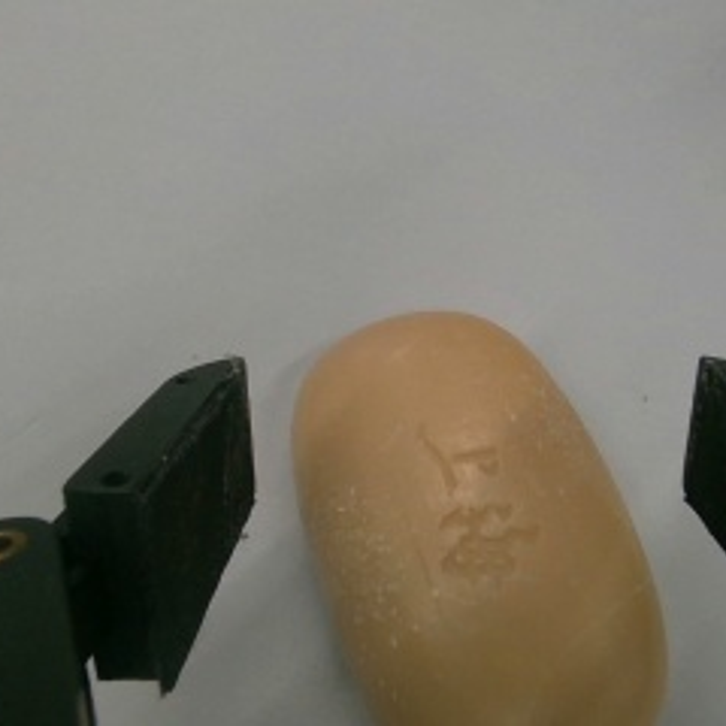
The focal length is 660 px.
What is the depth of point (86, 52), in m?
0.21
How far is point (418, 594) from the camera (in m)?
0.11
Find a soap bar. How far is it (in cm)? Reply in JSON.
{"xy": [485, 576], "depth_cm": 11.0}
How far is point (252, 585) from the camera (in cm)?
13.1
